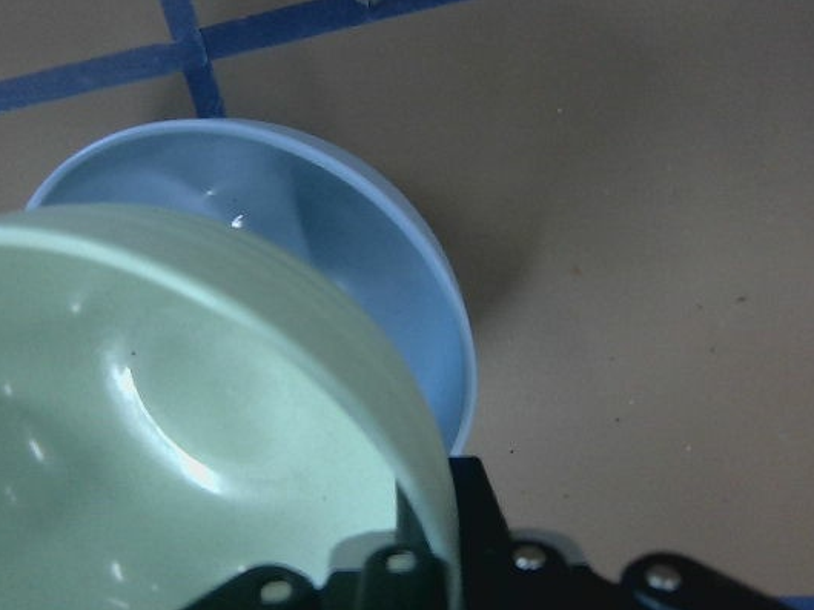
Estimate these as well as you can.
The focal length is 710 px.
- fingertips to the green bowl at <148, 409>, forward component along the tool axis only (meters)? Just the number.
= 0.032
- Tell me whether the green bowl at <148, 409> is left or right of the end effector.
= left
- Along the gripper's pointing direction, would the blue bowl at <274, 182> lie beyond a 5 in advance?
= nope
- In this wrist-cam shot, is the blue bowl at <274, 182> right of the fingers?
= nope
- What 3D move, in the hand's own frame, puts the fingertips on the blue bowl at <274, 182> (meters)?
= left by 0.046, then up by 0.070, then forward by 0.058
